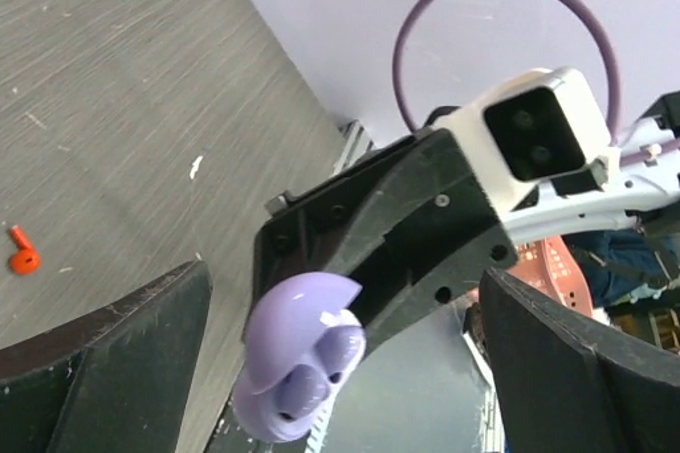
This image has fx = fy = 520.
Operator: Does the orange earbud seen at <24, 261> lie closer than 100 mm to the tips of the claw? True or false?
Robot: false
